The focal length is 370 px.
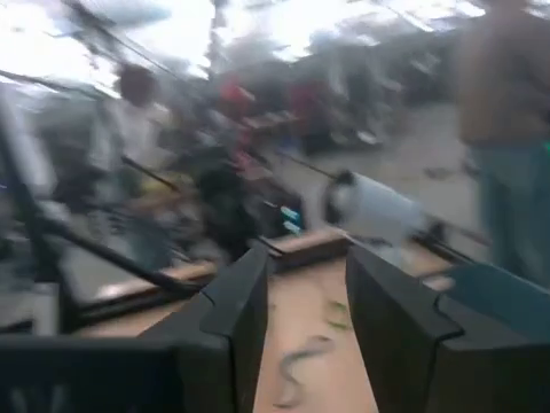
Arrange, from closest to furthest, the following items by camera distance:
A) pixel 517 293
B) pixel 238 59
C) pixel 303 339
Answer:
pixel 517 293
pixel 303 339
pixel 238 59

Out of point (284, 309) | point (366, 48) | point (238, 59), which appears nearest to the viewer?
point (284, 309)

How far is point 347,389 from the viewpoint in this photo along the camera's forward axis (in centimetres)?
42.6

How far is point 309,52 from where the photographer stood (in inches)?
133.43

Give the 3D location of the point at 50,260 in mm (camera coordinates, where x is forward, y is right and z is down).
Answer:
(674, -411, 100)

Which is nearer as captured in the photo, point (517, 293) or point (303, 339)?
point (517, 293)

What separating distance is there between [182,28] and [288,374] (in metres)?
2.818

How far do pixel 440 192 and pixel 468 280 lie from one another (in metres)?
2.784

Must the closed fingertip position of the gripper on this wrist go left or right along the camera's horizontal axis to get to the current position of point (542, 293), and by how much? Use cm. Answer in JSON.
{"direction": "right", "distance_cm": 28.1}

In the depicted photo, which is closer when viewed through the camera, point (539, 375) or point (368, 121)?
point (539, 375)

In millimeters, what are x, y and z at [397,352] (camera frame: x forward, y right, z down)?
(74, 24, 29)

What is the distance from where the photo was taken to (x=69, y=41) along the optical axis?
230.0 cm

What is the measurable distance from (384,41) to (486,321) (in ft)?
12.912

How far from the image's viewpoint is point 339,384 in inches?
17.08

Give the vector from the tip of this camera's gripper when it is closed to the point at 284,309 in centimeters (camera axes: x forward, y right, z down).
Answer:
(50.4, 0.6, 15.1)

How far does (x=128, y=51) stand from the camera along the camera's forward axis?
2.495m

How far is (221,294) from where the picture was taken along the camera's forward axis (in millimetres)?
72

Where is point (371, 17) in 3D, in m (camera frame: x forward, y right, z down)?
(3.429, 0.899, -1.749)

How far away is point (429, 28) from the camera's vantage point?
3509 millimetres

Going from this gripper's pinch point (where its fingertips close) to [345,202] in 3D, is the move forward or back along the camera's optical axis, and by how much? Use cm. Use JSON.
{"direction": "forward", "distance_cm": 51.9}

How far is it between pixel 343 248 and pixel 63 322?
55.7cm

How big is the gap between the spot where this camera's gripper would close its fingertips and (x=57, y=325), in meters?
0.708

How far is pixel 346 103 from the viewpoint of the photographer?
3634 mm

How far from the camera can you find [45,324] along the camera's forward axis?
65.0cm

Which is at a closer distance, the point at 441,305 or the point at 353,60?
the point at 441,305

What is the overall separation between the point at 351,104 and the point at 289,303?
10.862ft

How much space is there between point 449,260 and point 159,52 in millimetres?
2616
